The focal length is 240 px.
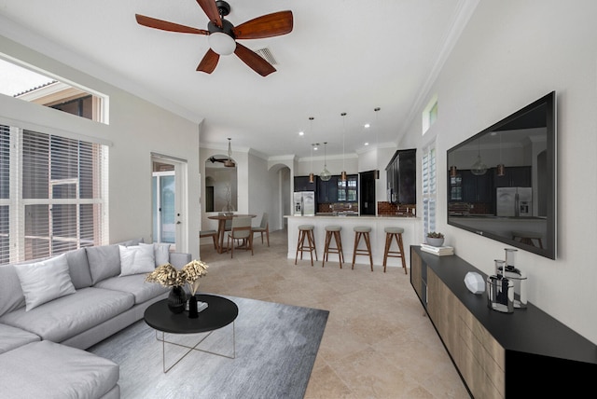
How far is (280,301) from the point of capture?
3.16 metres

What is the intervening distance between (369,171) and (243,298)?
18.8ft

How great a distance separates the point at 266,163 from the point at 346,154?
9.87 ft

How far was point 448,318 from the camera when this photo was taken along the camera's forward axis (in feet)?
5.70

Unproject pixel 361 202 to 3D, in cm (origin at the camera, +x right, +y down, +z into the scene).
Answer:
(214, 11, 802)

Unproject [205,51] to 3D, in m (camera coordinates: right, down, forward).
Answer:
(-1.06, -1.68, 2.69)

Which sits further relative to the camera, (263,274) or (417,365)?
(263,274)

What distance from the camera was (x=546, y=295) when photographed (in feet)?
4.23

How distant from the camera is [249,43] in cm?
253

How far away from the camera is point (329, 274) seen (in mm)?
4285

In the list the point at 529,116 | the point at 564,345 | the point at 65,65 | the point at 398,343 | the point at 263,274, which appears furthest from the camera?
the point at 263,274

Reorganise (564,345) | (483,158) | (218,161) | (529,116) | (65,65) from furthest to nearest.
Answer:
(218,161) → (65,65) → (483,158) → (529,116) → (564,345)

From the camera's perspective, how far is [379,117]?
16.1 ft

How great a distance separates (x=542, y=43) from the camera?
1.31 meters

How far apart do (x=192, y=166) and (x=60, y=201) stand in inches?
82.9

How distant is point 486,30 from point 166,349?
3.81 metres

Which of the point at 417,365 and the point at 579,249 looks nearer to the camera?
the point at 579,249

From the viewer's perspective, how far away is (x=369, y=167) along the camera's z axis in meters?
7.64

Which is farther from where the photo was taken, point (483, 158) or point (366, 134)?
point (366, 134)

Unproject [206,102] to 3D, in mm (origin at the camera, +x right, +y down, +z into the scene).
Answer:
(-1567, -1663, 4035)

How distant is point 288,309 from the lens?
2.91 m

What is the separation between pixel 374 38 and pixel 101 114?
3515 mm

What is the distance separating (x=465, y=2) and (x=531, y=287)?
228cm
